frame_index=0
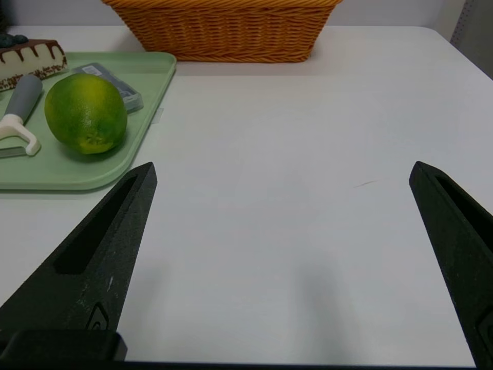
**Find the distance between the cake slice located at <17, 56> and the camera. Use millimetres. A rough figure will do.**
393 mm

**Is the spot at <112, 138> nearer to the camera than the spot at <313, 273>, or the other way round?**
The spot at <313, 273>

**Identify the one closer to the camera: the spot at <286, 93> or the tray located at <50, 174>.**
The tray located at <50, 174>

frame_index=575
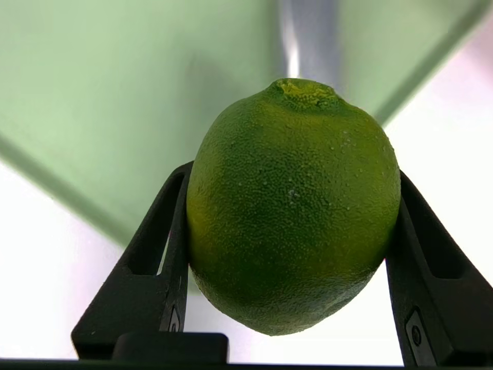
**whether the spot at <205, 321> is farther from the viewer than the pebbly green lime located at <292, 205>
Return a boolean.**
True

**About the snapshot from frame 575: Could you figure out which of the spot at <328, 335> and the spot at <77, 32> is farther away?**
The spot at <328, 335>

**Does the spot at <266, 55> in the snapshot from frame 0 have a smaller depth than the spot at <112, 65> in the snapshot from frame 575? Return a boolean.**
False

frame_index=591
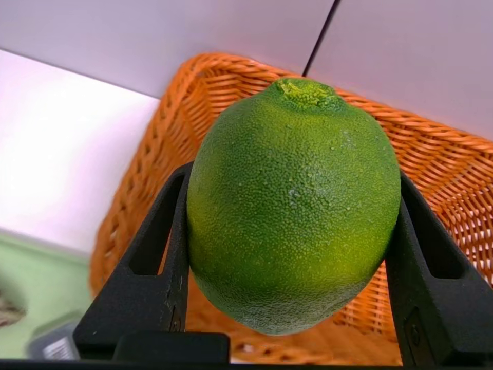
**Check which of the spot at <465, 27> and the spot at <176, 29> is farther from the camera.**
The spot at <176, 29>

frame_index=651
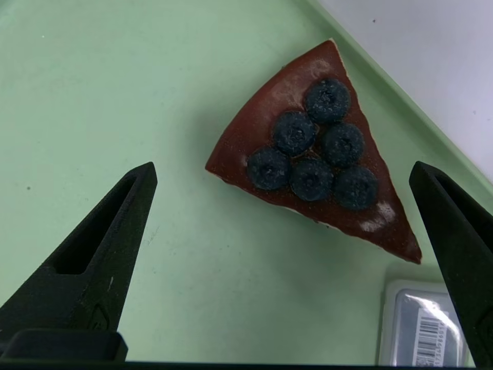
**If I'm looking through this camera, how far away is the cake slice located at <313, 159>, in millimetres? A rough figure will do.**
122 mm

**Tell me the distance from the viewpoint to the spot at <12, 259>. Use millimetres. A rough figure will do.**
196 mm

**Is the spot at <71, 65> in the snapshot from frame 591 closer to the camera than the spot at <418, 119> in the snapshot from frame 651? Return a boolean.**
False

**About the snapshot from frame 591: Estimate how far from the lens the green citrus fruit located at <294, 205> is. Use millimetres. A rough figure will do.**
80 mm

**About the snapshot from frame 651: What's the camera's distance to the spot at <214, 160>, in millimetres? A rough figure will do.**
132 mm

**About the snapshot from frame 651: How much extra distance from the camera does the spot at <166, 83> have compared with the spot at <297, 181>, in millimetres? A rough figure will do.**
57 mm

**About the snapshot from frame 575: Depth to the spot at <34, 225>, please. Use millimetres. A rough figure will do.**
221 mm

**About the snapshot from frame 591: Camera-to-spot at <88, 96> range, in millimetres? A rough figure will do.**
321 mm

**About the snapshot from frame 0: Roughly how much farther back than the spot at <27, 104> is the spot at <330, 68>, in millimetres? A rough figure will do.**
89 mm

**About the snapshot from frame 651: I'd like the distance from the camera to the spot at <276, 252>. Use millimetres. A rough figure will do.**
172 mm

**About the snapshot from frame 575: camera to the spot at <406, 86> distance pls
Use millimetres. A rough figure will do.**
195 mm

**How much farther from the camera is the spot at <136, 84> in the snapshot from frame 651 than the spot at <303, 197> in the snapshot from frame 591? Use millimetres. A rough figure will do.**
101 mm

